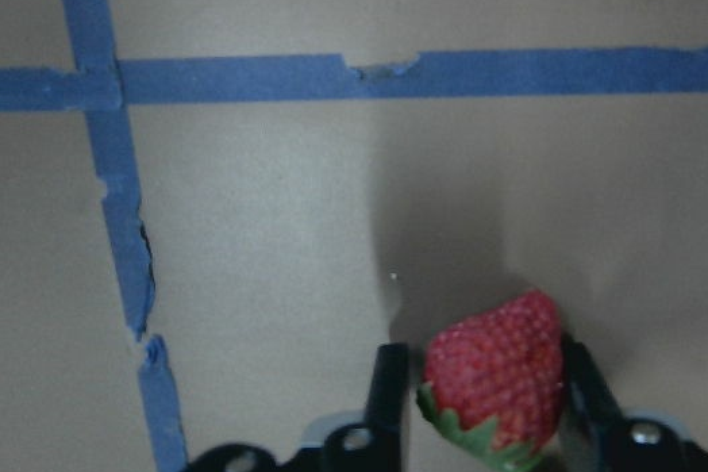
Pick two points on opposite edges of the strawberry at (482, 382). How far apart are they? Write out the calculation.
Physical size: about 3.2 cm
Edges: (419, 382), (564, 382)
Apparent size = 564 - 419 = 145 px
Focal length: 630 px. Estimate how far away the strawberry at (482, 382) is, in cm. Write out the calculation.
Depth = focal length * physical size / apparent size = 630 * 3.2 / 145 = 13.9 cm
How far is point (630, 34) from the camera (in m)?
0.129
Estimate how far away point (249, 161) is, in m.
0.141
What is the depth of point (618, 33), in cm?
12.9
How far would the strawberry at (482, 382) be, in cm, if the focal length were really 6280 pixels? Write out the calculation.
Depth = focal length * physical size / apparent size = 6280 * 3.2 / 145 = 138.6 cm
